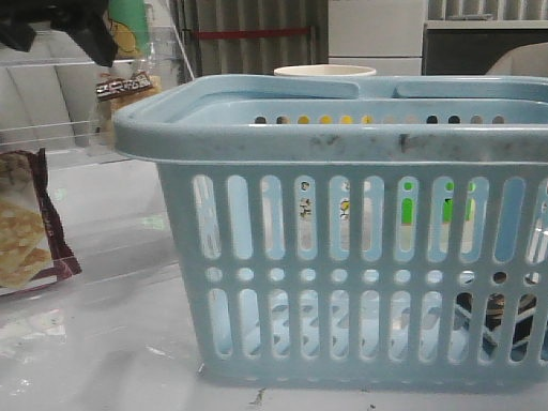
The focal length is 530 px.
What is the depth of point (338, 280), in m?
0.32
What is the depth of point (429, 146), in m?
0.26
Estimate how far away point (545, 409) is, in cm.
34.3
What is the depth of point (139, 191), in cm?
77.2
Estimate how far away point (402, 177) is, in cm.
28.6
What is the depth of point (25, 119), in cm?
145.7
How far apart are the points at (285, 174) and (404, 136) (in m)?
0.07
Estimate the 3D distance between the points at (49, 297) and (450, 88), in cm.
40.5
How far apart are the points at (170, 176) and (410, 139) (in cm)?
13.8
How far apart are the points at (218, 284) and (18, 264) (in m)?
0.25
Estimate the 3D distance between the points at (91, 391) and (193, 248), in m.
0.13
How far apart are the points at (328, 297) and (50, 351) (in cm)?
23.1
